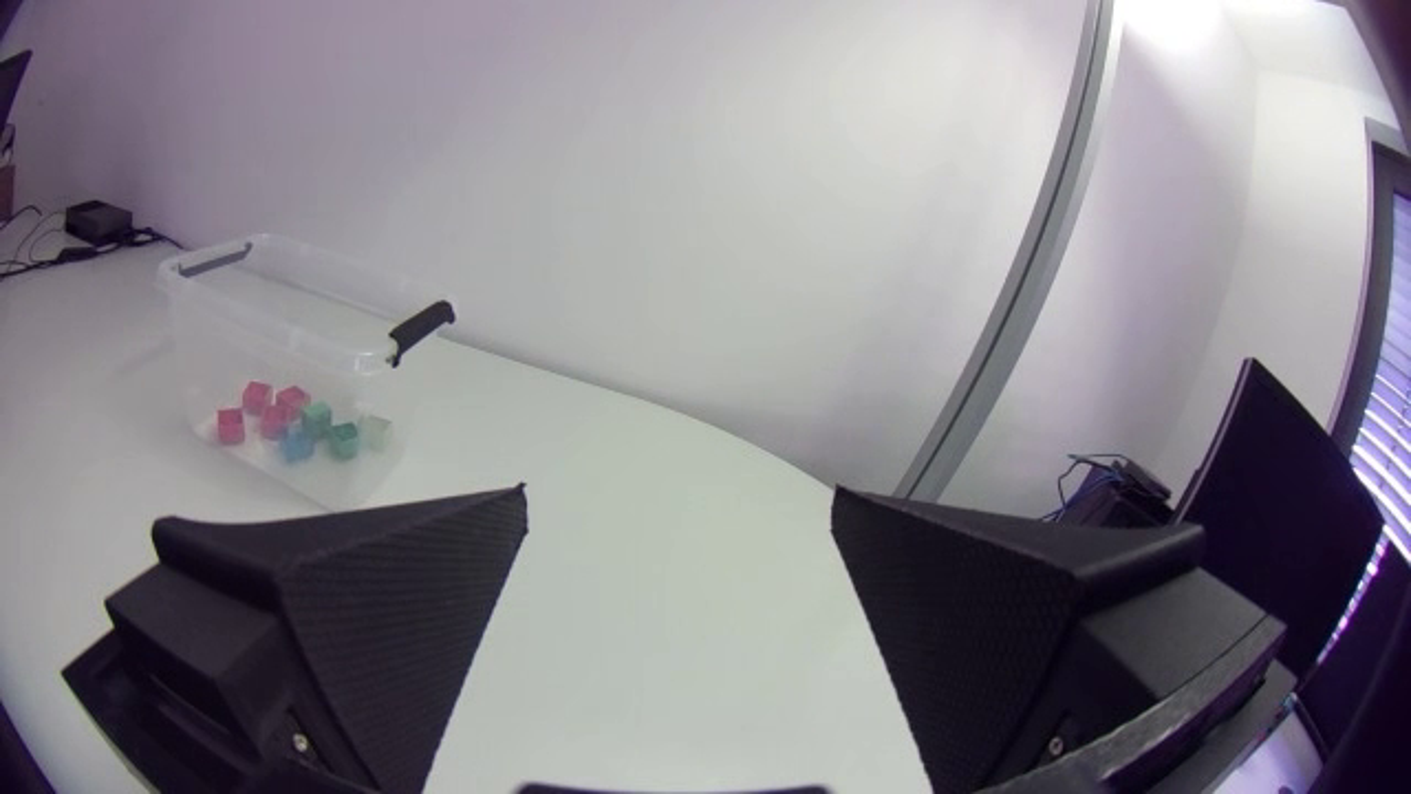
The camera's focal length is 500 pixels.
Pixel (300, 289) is 13.1 cm above the tabletop.
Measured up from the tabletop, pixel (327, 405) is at 12.1 cm.
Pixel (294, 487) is 0.0 cm above the tabletop.
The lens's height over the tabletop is 33.9 cm.
